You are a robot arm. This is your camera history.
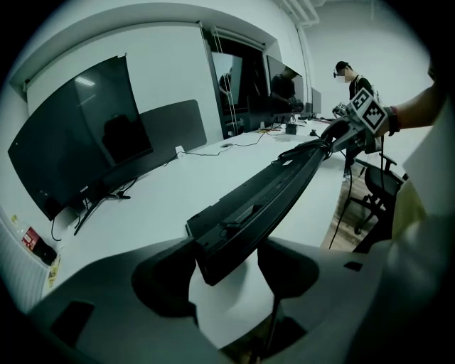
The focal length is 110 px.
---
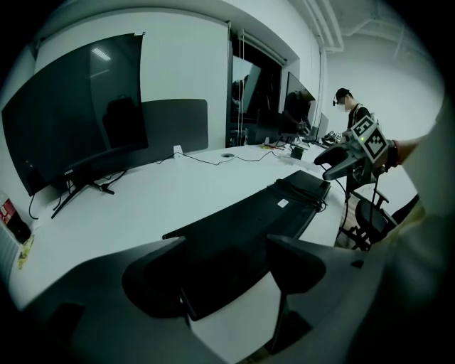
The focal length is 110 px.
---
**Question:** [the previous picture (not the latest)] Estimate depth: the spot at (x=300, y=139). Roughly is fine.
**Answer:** 43 cm

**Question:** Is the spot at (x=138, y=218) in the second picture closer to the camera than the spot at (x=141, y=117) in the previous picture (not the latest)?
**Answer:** yes

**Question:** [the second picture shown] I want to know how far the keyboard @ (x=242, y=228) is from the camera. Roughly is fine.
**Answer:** 15 cm

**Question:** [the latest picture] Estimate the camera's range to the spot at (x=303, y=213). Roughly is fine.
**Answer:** 17 cm

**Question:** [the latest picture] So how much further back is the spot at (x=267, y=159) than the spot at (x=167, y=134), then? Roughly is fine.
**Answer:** 9 cm

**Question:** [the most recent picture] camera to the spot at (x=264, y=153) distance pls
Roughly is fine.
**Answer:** 58 cm

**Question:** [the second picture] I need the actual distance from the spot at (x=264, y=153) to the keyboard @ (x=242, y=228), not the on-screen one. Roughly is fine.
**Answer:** 52 cm

